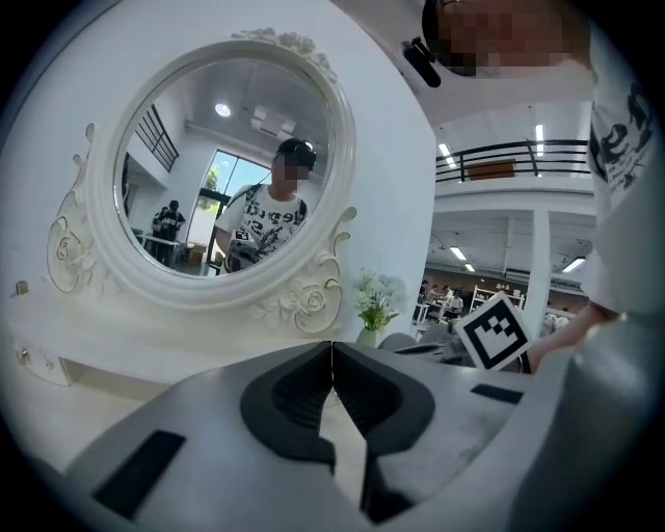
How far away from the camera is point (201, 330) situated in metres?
0.207

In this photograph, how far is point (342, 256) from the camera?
0.363 metres

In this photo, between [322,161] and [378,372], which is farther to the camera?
[322,161]

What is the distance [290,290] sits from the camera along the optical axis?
0.291m

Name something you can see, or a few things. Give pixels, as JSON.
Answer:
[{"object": "oval mirror", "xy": [224, 171]}]

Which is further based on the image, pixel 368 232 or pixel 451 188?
pixel 451 188

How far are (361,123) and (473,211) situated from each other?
2312 millimetres

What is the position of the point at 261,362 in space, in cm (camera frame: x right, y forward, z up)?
(-3.7, 7.0, -5.0)

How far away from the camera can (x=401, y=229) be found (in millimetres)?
510

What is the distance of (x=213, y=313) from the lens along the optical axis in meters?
0.215

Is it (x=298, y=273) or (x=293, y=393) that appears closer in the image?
(x=293, y=393)

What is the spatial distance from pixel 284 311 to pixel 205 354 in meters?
0.164

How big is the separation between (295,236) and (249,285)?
11.9cm

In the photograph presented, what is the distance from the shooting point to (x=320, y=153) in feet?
0.977

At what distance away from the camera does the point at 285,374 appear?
0.061 meters

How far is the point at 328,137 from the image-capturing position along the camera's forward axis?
29.7 centimetres

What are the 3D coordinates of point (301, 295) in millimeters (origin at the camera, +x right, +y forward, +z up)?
(-59, 302, -57)

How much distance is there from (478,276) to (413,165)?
4.832 meters
